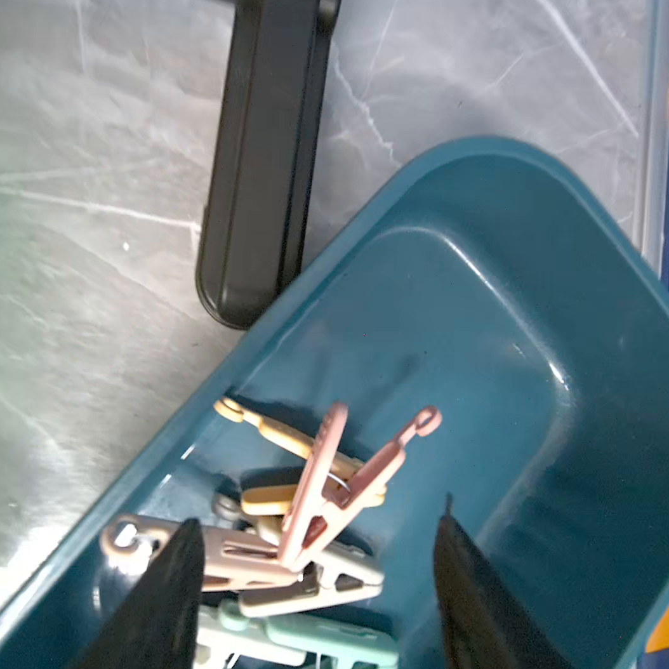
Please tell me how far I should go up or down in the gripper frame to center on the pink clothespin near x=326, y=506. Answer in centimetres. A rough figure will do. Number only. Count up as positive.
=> -5
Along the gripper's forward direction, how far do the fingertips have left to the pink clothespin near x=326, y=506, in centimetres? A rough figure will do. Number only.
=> 5
